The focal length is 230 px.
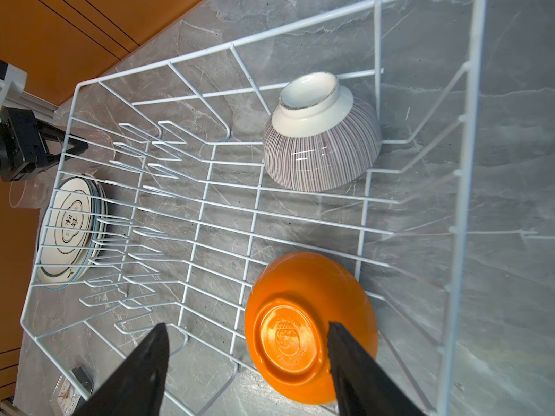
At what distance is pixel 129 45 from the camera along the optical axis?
490mm

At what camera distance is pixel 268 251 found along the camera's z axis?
0.279 m

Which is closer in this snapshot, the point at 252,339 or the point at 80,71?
the point at 252,339

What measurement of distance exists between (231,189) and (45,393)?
0.563m

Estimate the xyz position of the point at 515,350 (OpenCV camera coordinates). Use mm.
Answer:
(169, 96, 195)

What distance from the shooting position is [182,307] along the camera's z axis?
315 mm

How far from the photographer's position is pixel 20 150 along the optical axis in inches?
9.74

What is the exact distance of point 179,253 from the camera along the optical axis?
1.092 ft

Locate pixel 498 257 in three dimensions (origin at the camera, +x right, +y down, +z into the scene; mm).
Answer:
(168, 35, 206)

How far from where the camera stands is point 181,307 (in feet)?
1.036

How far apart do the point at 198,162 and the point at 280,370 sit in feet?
0.900

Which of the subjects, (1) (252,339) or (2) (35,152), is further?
(2) (35,152)

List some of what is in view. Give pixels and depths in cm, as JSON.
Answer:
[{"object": "glossy orange bowl", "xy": [309, 324], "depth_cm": 16.1}]

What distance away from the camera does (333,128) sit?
0.190 m

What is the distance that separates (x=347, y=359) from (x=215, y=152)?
0.302 m

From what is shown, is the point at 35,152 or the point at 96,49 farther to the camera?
the point at 96,49

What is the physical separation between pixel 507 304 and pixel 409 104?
17.3 cm

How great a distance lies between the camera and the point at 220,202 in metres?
0.316
